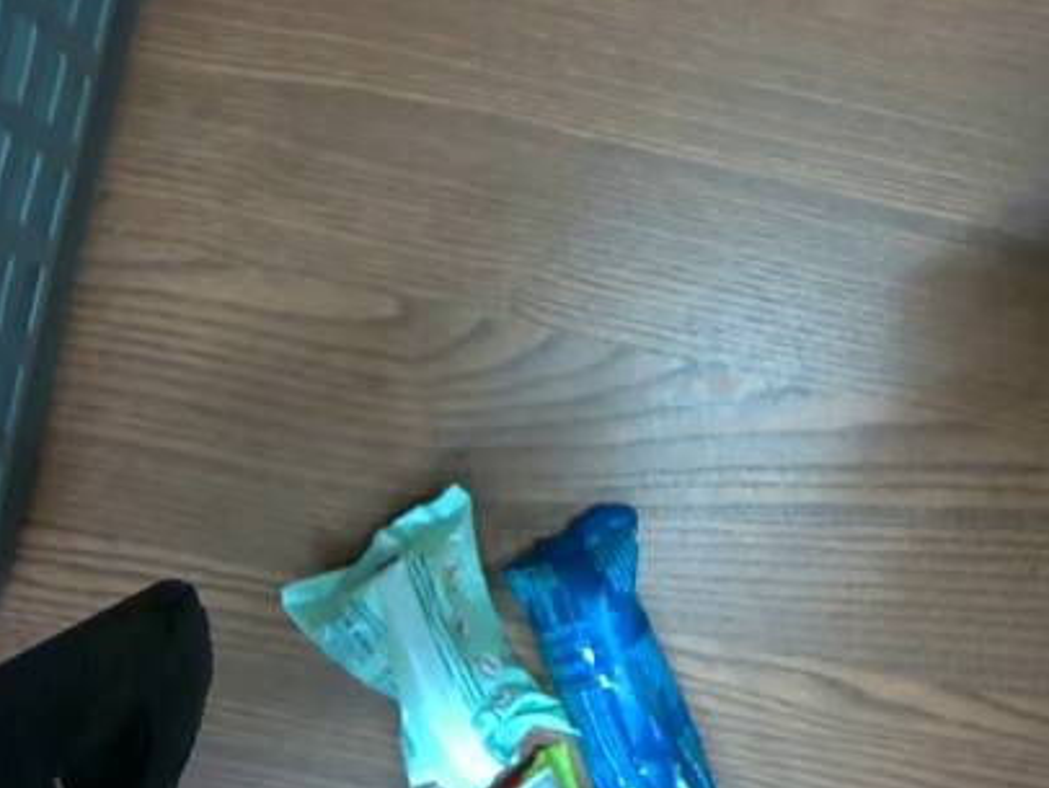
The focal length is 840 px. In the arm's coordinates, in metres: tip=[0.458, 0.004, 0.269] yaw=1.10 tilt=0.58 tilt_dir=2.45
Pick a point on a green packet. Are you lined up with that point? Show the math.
Green packet: at (396, 613)
Spot straight below the gripper: (547, 478)
Offset right in the picture ≈ -0.056 m
Offset up in the picture ≈ -0.048 m
Picture right, in the arm's axes = (cos(yaw), sin(yaw)) = (cos(1.10), sin(1.10)) = (0.454, 0.891)
Picture up, in the arm's axes = (-sin(yaw), cos(yaw)) = (-0.891, 0.454)
Move = offset right × picture right + offset up × picture up = -0.056 × (0.454, 0.891) + (-0.048) × (-0.891, 0.454) = (0.017, -0.072) m
New position = tip + move = (0.458, 0.004) + (0.017, -0.072) = (0.475, -0.068) m
Length of the move = √(0.017² + (-0.072)²) = 0.074 m
Lined up (within 0.02 m)? 0.074 ≥ 0.02, so no
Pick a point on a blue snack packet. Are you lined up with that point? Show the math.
Blue snack packet: at (569, 580)
Spot straight below the gripper: (547, 478)
Offset right in the picture ≈ 0.008 m
Offset up in the picture ≈ -0.038 m
Picture right, in the arm's axes = (cos(yaw), sin(yaw)) = (cos(1.10), sin(1.10)) = (0.454, 0.891)
Picture up, in the arm's axes = (-sin(yaw), cos(yaw)) = (-0.891, 0.454)
Move = offset right × picture right + offset up × picture up = 0.008 × (0.454, 0.891) + (-0.038) × (-0.891, 0.454) = (0.037, -0.010) m
New position = tip + move = (0.458, 0.004) + (0.037, -0.010) = (0.495, -0.006) m
Length of the move = √(0.037² + (-0.010)²) = 0.038 m
Lined up (within 0.02 m)? 0.038 ≥ 0.02, so no
